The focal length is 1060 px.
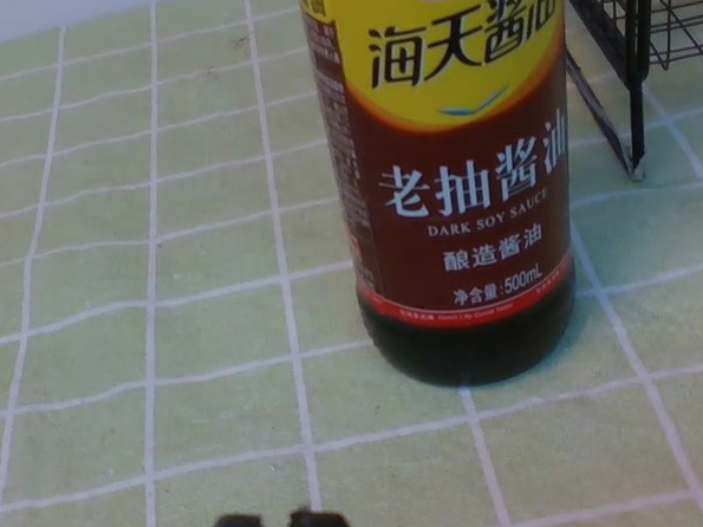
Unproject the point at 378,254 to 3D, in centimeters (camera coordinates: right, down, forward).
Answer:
(0.7, -0.2, 29.8)

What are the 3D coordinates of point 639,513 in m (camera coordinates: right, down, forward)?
(0.074, 0.065, 0.280)

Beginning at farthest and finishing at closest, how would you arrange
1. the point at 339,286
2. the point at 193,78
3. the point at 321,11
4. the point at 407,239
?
the point at 193,78 > the point at 339,286 > the point at 407,239 > the point at 321,11

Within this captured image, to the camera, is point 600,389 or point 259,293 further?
point 259,293

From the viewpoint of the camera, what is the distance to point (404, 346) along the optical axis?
317 mm

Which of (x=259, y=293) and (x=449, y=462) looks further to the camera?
(x=259, y=293)

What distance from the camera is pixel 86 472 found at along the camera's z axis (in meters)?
0.315

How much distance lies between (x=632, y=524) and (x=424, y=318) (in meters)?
0.077

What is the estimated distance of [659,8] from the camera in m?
0.461

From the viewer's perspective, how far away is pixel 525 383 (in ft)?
1.045

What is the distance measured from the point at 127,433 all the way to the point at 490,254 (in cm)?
12.5

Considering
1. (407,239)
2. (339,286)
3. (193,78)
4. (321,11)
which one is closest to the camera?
(321,11)

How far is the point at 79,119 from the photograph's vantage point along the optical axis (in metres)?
0.477

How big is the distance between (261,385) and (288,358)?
1.4 cm

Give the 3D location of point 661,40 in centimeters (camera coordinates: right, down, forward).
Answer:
(12.2, -8.8, 44.7)

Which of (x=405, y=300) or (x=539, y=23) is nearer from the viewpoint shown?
(x=539, y=23)

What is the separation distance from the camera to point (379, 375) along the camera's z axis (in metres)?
0.330

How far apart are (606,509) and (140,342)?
0.162 metres

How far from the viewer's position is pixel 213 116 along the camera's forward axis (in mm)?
461

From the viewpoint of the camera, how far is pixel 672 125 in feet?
1.323

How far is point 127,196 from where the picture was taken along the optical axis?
425mm

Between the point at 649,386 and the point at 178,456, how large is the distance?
0.452 ft
